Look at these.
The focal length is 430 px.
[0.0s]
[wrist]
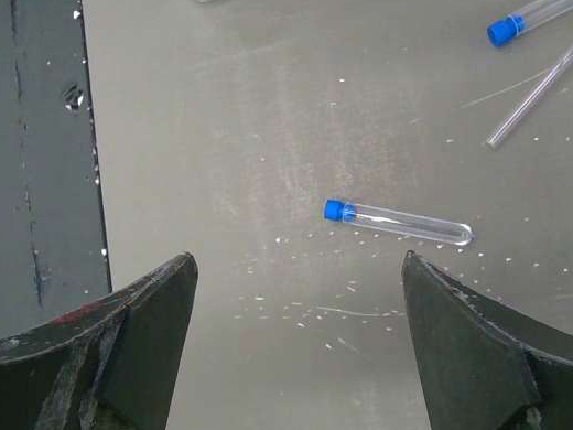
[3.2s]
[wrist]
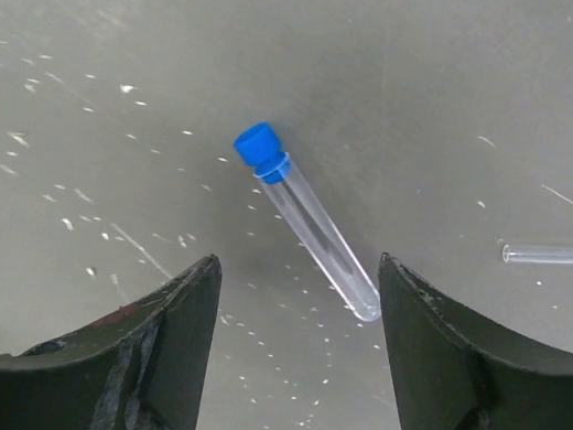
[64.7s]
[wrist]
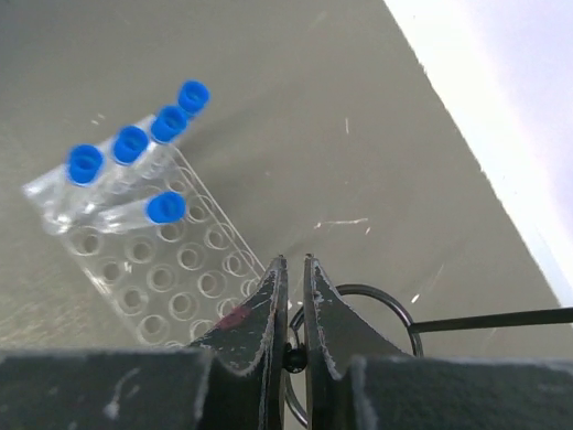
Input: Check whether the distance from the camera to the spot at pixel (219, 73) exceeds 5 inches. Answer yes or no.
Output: yes
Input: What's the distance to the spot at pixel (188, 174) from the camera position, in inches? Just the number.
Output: 10.7
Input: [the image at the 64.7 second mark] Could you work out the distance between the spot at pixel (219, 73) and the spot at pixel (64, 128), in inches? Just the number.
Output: 4.0
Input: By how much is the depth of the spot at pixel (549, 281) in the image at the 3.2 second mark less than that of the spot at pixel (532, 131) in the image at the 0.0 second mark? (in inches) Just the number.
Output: 2.9
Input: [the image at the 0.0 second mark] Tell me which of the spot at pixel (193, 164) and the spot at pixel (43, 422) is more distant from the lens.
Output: spot at pixel (193, 164)
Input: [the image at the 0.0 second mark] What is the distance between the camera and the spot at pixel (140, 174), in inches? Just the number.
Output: 12.6
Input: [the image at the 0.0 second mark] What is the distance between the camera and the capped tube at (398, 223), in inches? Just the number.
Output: 10.4
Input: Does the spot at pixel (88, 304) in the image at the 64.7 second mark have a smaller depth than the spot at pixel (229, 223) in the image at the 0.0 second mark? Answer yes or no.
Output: yes
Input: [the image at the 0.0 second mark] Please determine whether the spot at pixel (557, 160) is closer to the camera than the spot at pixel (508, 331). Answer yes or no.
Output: no
